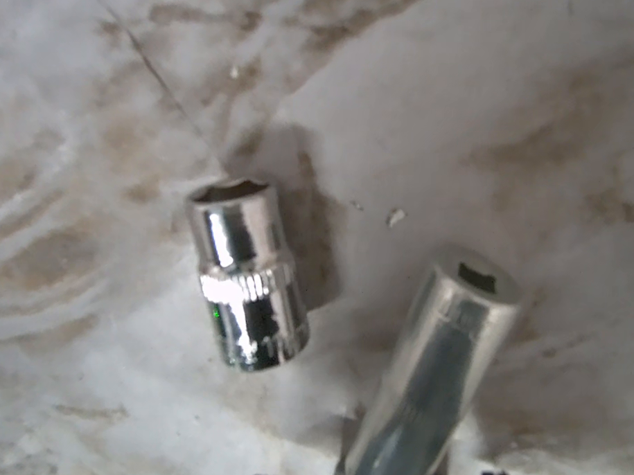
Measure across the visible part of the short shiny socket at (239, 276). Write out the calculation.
Actual span ≈ 1.6 cm
Endpoints: (200, 285), (293, 264)
Span in pixels = √((293 - 200)² + (285 - 264)²) = 95 px
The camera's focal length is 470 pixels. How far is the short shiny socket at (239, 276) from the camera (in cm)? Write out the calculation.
Depth = focal length · actual span / span in pixels = 470 · 1.6 / 95 = 7.9 cm
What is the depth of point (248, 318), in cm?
7.8
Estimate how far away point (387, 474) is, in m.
0.09
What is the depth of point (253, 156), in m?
0.09
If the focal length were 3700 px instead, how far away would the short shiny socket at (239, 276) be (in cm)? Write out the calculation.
Depth = focal length · actual span / span in pixels = 3700 · 1.6 / 95 = 62.3 cm
